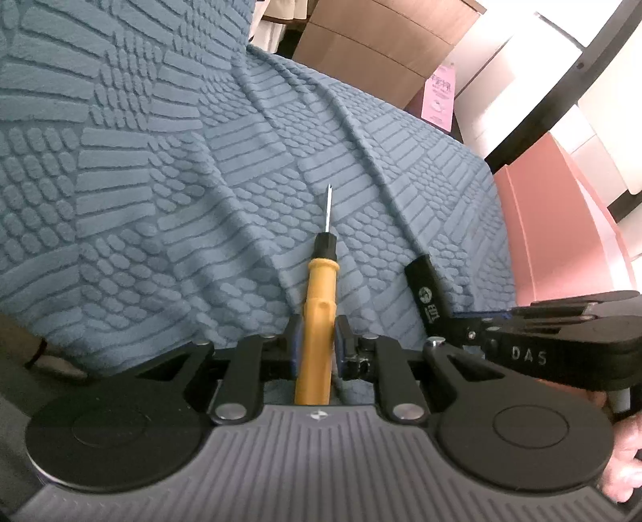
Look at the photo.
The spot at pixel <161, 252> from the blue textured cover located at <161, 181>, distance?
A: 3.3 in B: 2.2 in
B
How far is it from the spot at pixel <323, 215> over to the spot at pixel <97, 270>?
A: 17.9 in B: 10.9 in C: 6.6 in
C
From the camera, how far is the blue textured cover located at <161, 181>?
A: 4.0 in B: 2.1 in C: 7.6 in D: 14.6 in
C
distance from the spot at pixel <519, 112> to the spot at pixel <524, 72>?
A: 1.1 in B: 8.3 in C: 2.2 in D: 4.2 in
B
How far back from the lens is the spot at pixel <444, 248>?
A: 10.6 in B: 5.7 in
A
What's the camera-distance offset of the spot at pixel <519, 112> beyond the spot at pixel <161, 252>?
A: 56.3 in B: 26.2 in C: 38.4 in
B
